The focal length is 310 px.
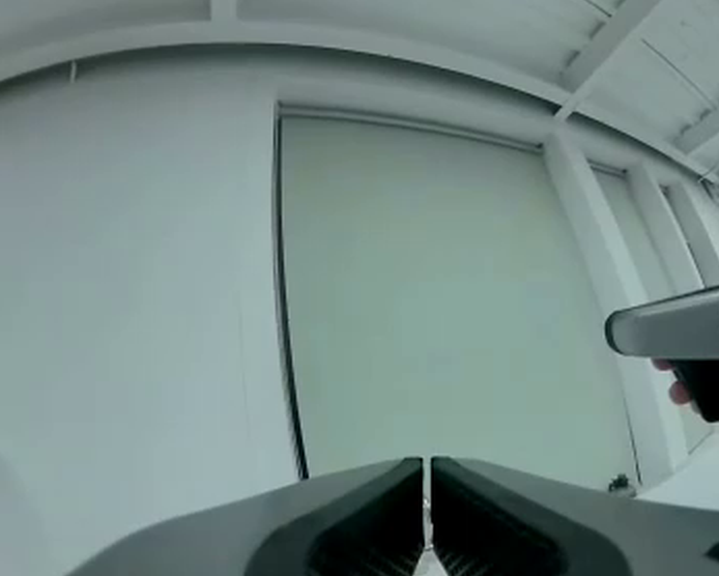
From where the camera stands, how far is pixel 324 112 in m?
1.428

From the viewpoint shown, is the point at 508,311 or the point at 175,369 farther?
the point at 508,311

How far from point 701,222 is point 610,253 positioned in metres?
1.980

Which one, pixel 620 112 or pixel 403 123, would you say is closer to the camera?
pixel 403 123

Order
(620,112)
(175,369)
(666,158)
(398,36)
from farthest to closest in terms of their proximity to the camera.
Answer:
(666,158)
(620,112)
(398,36)
(175,369)

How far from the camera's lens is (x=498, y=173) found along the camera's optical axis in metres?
1.560

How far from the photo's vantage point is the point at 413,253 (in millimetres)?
1229

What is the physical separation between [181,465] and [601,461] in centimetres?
160.1

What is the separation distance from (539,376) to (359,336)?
77.3 centimetres

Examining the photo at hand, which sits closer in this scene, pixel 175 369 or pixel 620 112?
pixel 175 369

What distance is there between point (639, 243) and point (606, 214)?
0.638 m

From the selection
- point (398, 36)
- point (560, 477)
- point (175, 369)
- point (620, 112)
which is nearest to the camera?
point (175, 369)

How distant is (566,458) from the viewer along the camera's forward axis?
0.995 meters

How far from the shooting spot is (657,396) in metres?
1.035

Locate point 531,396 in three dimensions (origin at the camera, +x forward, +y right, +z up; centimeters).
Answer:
(108.0, 67.9, -43.7)

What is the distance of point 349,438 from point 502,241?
3.563 feet

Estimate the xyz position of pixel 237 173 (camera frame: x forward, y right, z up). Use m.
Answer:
(1.039, -0.418, 0.386)

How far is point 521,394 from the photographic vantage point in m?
1.074

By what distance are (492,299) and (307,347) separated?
0.761 metres

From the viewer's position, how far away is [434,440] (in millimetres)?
951

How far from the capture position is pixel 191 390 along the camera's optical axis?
0.762 metres

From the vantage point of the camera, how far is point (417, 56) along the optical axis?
51.93 inches

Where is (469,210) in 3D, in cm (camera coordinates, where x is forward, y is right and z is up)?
(139.4, 50.4, 37.5)
